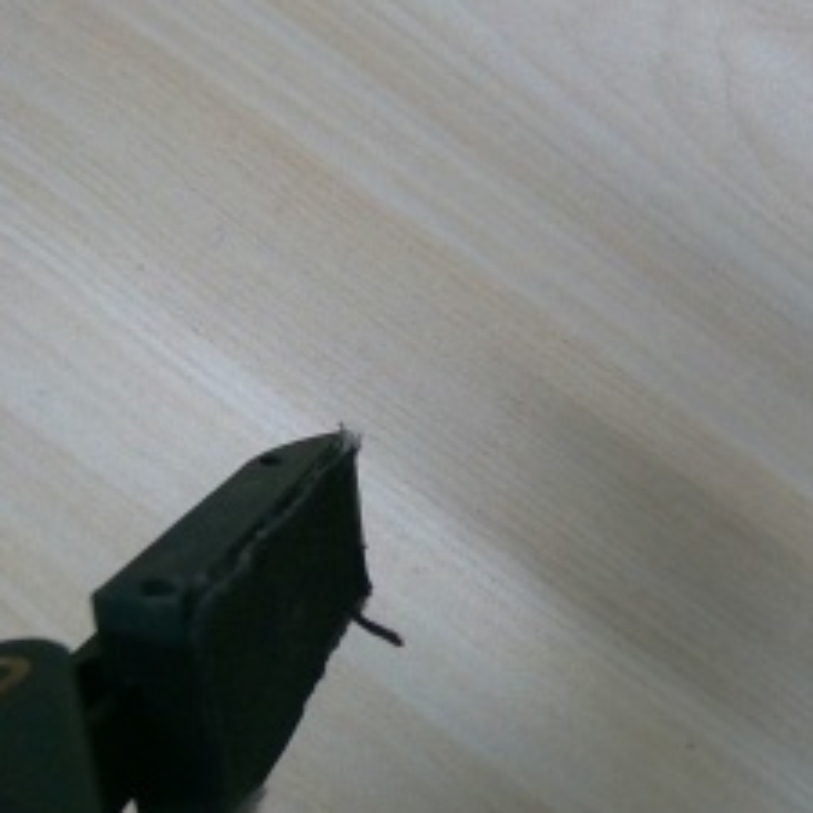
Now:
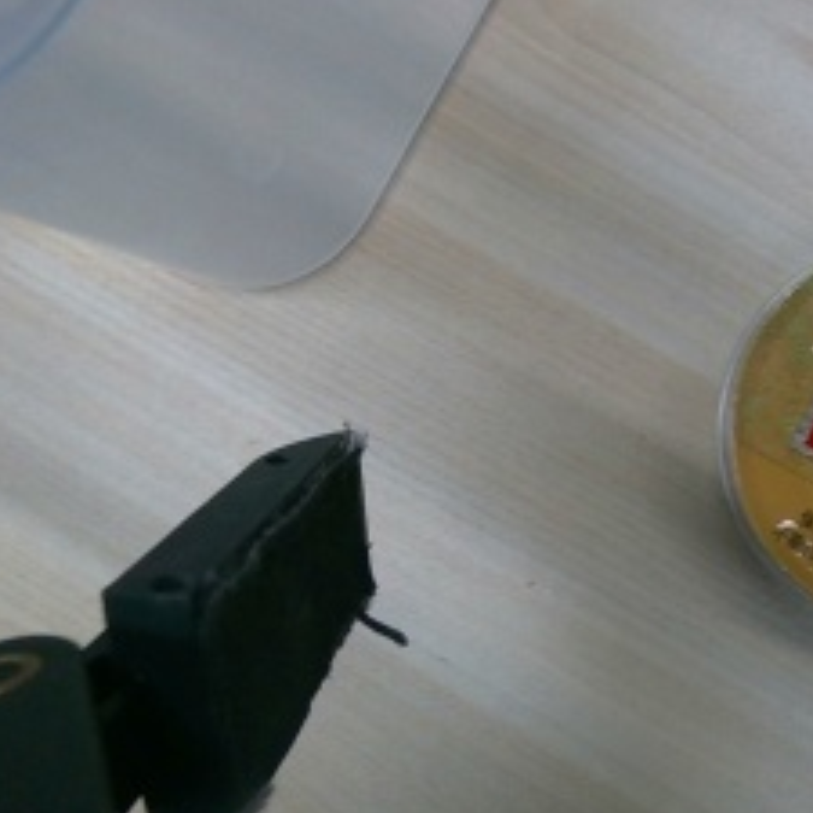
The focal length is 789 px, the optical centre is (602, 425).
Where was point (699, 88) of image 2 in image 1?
out of view
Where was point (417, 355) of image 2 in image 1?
[596, 503]
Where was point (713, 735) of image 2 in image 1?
out of view
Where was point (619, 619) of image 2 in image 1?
[776, 793]
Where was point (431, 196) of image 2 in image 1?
[627, 342]
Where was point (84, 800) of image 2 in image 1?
on the gripper
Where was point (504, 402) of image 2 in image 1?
[681, 560]
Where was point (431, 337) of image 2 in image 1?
[613, 486]
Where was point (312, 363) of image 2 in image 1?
[488, 498]
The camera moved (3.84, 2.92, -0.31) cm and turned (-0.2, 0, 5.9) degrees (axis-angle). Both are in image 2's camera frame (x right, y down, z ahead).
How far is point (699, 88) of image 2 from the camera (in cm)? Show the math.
Same point in image 1: out of view, so can't triangulate
Depth ≈ 16.0 cm
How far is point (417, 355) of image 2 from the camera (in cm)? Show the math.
Same point in image 1: (596, 503)
Lens distortion: small
With the camera's turn undone = (596, 503) rotated by (0.2, 0, -5.9) degrees = (604, 500)
Shift in x = 604 − 417 = 187 px
Pixels from centre = 604 − 602 = 2 px
Depth = (focal length × move right − pixels from centre × move ahead) / shift = (789 × 3.84 − 2 × (-0.31)) / 187 = (3029.76 − (-0.62)) / 187 = 3030.38 / 187 = 16.2 cm
